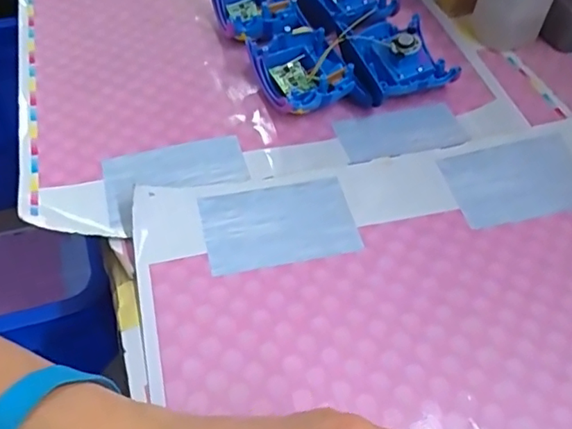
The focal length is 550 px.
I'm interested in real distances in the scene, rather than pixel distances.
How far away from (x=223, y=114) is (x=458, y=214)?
213mm

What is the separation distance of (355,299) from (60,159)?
259 mm

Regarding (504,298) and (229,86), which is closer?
(504,298)

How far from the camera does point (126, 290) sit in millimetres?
372

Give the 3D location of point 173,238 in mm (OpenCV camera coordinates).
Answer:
(-78, 17, 386)

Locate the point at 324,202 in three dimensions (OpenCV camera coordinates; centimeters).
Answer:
(2.9, -0.9, 41.6)

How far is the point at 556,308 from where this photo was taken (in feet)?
1.205

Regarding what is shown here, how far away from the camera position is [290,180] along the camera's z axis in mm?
431

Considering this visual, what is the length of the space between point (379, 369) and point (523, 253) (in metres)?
0.143

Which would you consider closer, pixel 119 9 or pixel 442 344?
pixel 442 344

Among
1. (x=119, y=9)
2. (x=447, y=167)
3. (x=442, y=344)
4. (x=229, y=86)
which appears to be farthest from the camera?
(x=119, y=9)

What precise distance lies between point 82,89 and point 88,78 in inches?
0.61

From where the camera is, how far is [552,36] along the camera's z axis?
54.9cm

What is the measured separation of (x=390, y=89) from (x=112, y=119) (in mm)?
239

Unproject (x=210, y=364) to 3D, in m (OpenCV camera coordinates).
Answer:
(-0.045, 0.090, 0.332)

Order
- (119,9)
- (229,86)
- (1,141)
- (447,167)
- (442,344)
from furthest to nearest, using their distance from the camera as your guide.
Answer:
(1,141)
(119,9)
(229,86)
(447,167)
(442,344)

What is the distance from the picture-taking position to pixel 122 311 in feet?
1.194

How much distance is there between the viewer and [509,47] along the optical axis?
555 millimetres

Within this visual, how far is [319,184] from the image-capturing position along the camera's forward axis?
42.7 centimetres

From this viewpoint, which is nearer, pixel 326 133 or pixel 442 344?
pixel 442 344

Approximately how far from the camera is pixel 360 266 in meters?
0.382

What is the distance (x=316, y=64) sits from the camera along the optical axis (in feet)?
1.579

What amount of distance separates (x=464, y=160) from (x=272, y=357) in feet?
0.757
